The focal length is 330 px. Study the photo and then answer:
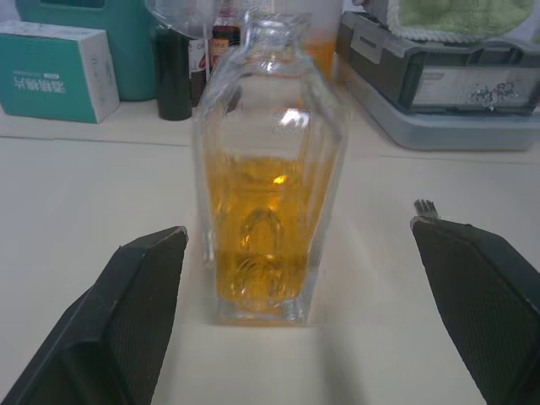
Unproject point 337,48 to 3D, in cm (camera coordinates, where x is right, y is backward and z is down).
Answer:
(10.1, -49.6, -23.0)

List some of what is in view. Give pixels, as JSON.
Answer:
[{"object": "square bottle", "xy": [268, 168]}]

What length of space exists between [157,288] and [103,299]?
16 mm

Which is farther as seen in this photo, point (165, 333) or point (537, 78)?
point (537, 78)

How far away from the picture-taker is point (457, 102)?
1.103 feet

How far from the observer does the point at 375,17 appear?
384 mm

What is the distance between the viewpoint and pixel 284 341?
155 mm

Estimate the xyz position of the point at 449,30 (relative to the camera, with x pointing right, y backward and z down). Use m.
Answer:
(0.177, -0.322, -0.169)

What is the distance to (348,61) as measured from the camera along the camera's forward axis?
0.450 m

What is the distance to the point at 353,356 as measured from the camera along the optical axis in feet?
0.496

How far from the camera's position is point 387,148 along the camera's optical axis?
0.341 meters

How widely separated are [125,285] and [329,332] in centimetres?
12.2

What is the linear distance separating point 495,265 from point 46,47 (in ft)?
1.236

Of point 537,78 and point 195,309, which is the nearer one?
point 195,309

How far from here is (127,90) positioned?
1.241 ft

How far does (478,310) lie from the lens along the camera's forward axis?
0.069 metres

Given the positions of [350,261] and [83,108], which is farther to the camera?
[83,108]

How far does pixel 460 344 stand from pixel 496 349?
0.013 meters
